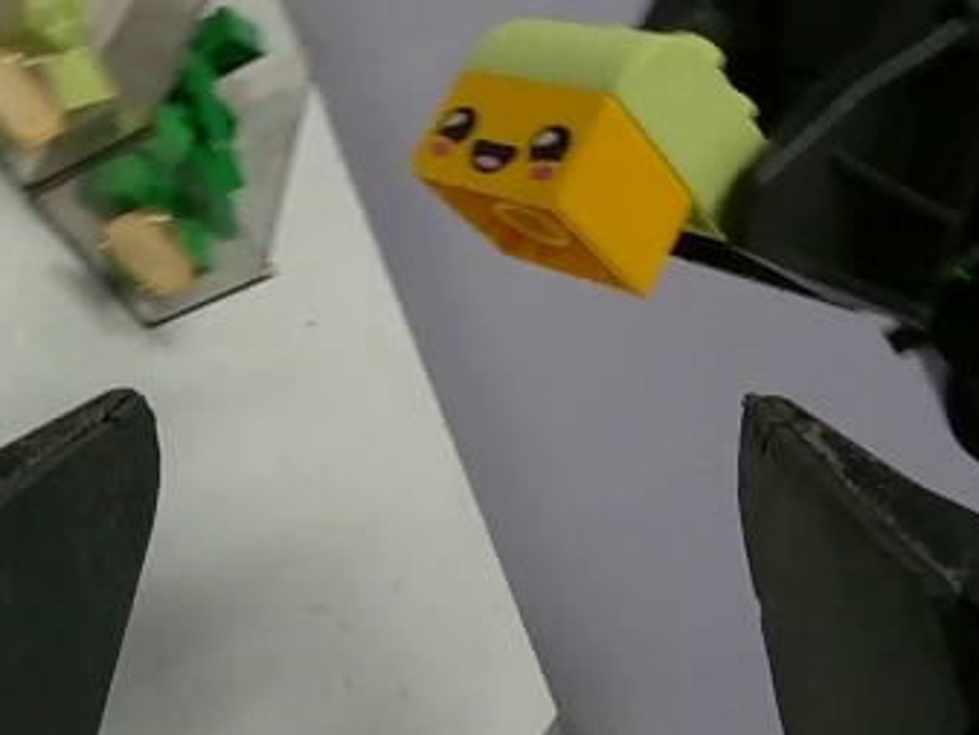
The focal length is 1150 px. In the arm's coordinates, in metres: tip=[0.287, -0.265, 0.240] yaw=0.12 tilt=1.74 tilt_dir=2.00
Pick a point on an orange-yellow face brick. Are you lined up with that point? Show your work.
Orange-yellow face brick: pixel (535, 178)
Going straight down, the gripper lands: left of the image
Offset right in the image ≈ -0.010 m (as if seen from straight overhead; perspective puts the point's pixel right of the landing spot)
Offset up in the image ≈ 0.033 m
Image right, in the arm's axes = (cos(yaw), sin(yaw)) = (cos(0.12), sin(0.12)) = (0.993, 0.120)
Image up, in the arm's axes = (-sin(yaw), cos(yaw)) = (-0.120, 0.993)
Move = offset right * image right + offset up * image up = -0.010 * (0.993, 0.120) + 0.033 * (-0.120, 0.993) = (-0.014, 0.032) m
Target = tip + move = (0.287, -0.265) + (-0.014, 0.032) = (0.273, -0.233) m
Distance to move = sqrt((-0.014)^2 + 0.032^2) = 0.035 m
Lined up (within 0.02 m)? 0.035 >= 0.02, so no
